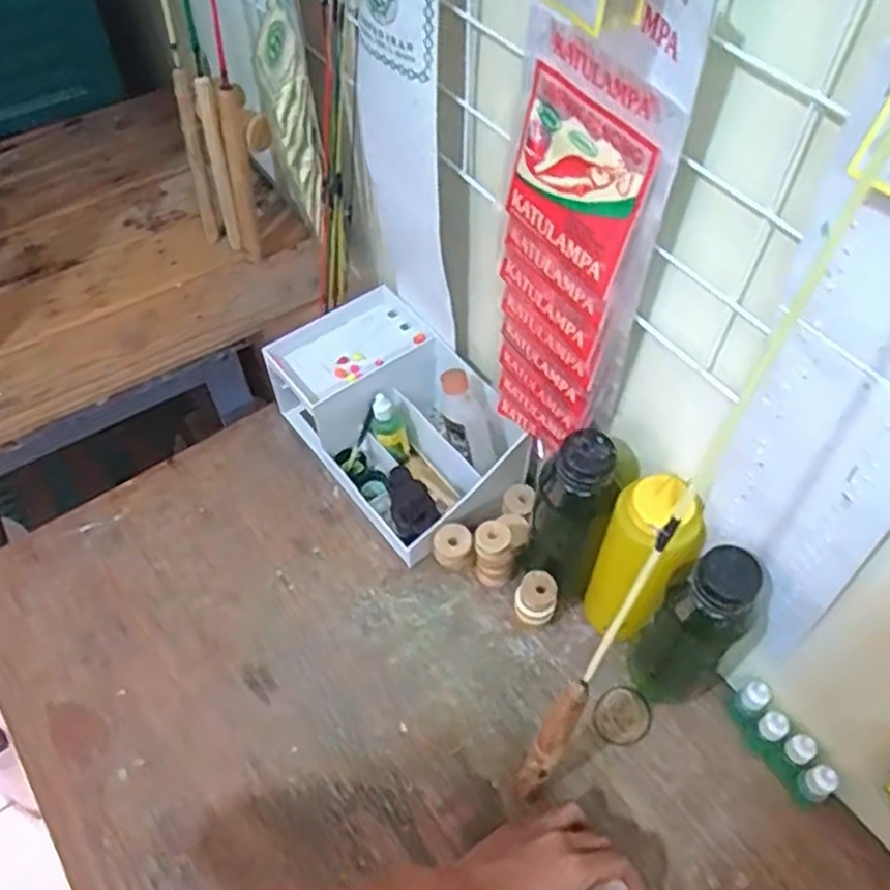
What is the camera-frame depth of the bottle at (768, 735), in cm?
59.9
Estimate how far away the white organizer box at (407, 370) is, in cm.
73.8
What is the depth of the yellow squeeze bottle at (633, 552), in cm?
59.9
